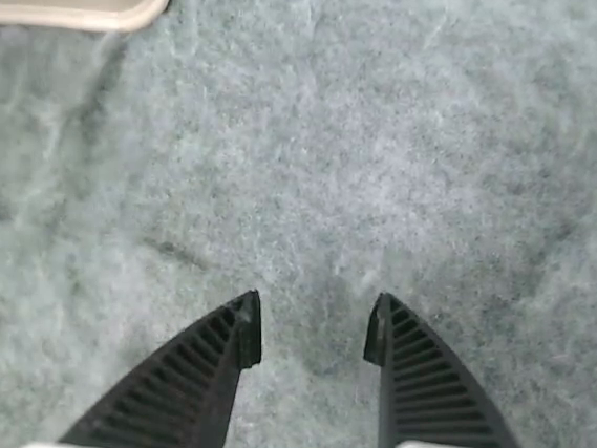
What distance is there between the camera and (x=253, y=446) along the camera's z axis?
146 millimetres

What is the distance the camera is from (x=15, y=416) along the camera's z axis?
0.488 feet

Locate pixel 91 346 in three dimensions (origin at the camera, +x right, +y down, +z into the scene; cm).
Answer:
(-6.7, 4.0, 15.3)

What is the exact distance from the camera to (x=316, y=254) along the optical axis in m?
0.16

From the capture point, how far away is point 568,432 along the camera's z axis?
0.478 feet

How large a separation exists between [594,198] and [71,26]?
7.51 inches

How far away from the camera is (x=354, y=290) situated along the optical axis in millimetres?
155

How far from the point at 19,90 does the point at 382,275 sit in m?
0.14

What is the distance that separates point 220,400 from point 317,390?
0.06 m

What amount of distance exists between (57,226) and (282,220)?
0.253 ft

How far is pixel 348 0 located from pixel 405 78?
1.40 inches

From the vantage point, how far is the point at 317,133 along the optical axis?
0.540ft

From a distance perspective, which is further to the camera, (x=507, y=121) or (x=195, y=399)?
(x=507, y=121)

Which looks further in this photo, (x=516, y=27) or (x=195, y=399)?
(x=516, y=27)

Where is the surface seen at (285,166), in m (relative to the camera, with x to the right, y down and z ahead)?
(-0.004, -0.020, 0.163)

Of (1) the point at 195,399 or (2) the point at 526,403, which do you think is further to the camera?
(2) the point at 526,403

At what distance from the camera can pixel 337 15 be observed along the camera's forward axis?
6.76 inches

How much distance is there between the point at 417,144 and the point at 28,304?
14.0cm

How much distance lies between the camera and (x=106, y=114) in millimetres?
167

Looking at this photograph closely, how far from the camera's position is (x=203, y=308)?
0.507ft

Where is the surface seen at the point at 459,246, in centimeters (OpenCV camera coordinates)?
(5.2, 0.7, 15.7)
